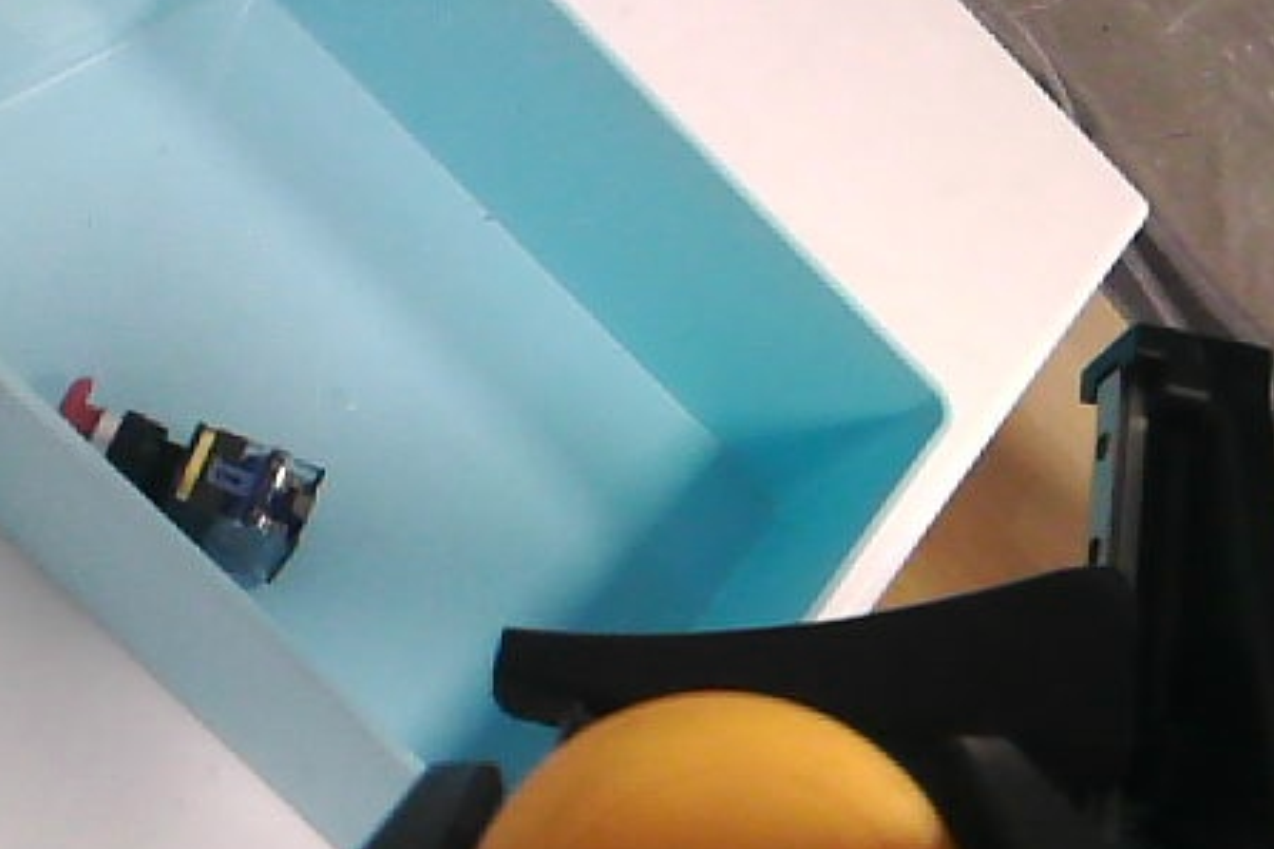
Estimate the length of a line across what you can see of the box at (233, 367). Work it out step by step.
Real span ≈ 24.3 cm
Edge pixels: (38, 558), (581, 28)
Span in the image = √((581 - 38)² + (558 - 28)²) = 759 px
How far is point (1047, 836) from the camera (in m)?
0.089
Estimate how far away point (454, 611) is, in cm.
47.7
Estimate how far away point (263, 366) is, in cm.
47.8
